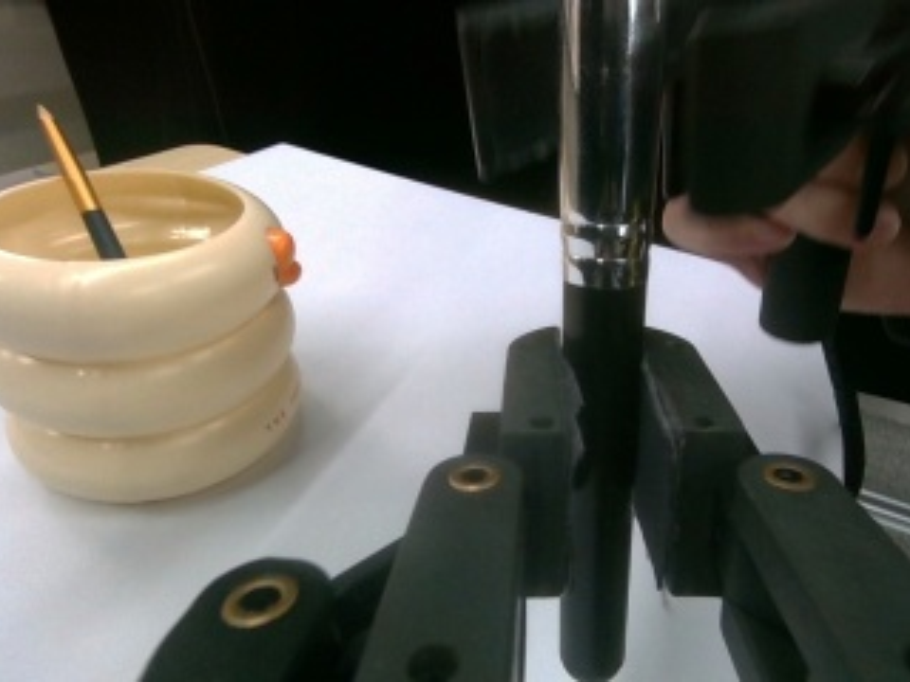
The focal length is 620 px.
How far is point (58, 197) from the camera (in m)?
0.226
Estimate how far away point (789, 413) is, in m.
0.334
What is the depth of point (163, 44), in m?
1.191
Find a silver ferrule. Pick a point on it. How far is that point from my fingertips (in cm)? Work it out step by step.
Where the fingertips would meet: at (590, 382), depth: about 11.4 cm
Silver ferrule: at (609, 26), depth: about 7.6 cm
Ahead = object depth - fingertip depth = 7.6 - 11.4 = -3.8 cm
Right of the fingertips: about -0.1 cm
Down from the fingertips: about -4.6 cm
Straight-line distance = sqrt(ahead^2 + right^2 + down^2) = sqrt((-3.8)^2 + (-0.1)^2 + (-4.6)^2) = 6.0 cm
